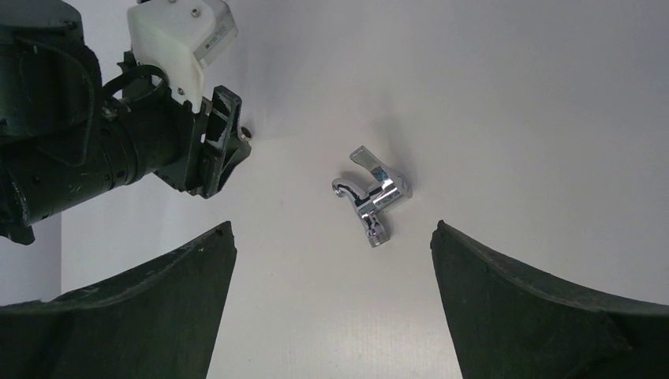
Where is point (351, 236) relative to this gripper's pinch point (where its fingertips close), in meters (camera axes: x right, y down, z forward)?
(0.016, 0.030, 0.194)

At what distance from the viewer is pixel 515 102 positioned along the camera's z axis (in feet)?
0.90

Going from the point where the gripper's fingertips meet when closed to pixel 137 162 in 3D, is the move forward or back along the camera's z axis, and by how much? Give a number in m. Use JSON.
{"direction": "forward", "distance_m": 0.084}

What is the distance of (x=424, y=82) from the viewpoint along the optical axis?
1.020 ft

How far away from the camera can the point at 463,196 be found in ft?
0.96

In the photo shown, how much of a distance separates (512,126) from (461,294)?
0.21 metres

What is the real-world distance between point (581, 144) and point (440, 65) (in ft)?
0.43

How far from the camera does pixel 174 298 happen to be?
91 millimetres

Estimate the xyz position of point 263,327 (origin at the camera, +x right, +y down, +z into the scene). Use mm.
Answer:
(-86, 160, 395)

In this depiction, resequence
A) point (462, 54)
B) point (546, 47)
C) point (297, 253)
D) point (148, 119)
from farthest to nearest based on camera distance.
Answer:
point (297, 253) > point (462, 54) > point (546, 47) > point (148, 119)

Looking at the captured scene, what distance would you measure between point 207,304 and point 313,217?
0.25 meters

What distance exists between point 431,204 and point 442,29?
158 millimetres

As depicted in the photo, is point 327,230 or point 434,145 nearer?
point 434,145

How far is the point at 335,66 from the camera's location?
357 mm

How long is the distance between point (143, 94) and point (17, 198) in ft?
0.32

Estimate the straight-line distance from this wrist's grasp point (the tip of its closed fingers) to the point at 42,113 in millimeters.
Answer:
156

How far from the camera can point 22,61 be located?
0.15 meters

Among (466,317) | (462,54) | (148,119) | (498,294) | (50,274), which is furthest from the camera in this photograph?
(50,274)

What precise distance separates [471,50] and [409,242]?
0.18 m

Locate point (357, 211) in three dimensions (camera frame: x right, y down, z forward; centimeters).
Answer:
(1.9, 2.0, 32.1)

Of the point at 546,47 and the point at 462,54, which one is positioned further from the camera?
the point at 462,54

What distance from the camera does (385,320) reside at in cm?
32.4

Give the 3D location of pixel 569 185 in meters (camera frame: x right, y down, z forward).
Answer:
(0.176, -0.003, 0.255)

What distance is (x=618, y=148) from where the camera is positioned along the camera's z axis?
242 millimetres

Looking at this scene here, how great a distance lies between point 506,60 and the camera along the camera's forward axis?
27.9 centimetres

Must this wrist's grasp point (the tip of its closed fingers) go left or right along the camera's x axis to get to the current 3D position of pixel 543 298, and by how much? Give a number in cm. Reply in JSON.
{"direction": "right", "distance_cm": 4.5}
